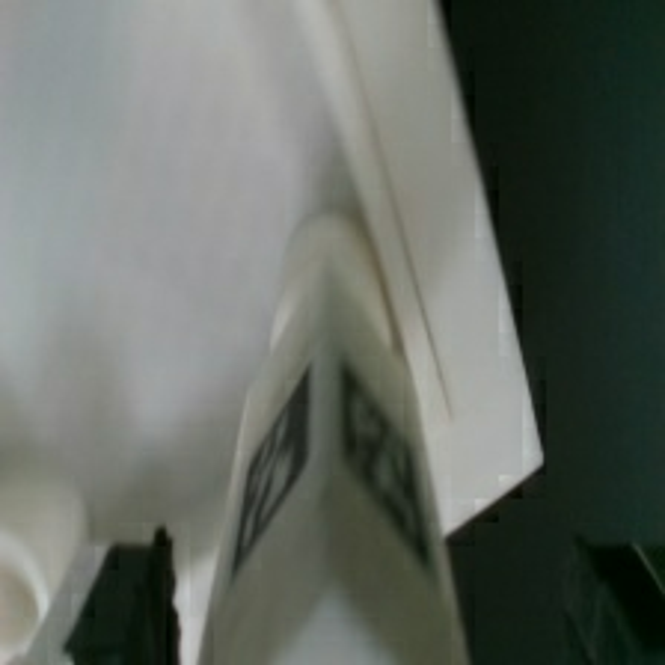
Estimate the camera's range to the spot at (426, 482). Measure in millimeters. Approximately 99 mm
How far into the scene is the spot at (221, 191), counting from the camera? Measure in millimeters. Approximately 147 mm
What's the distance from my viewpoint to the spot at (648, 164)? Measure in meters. Approximately 0.150 m
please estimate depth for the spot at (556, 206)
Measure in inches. Approximately 6.0 in
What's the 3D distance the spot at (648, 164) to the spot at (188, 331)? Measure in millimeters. Approximately 152 mm
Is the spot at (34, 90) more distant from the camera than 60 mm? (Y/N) Y
